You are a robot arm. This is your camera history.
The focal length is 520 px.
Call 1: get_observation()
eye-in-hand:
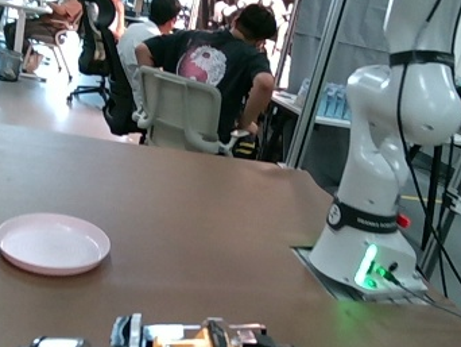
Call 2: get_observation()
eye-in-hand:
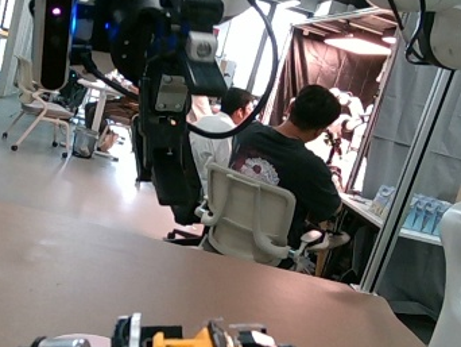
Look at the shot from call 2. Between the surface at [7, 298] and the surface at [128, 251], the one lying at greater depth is the surface at [128, 251].
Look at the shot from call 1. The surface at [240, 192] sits 1.38 m from the camera.
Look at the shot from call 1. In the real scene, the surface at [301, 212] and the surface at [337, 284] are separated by 0.35 m, point to point.
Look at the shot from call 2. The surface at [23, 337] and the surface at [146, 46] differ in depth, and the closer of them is the surface at [146, 46].
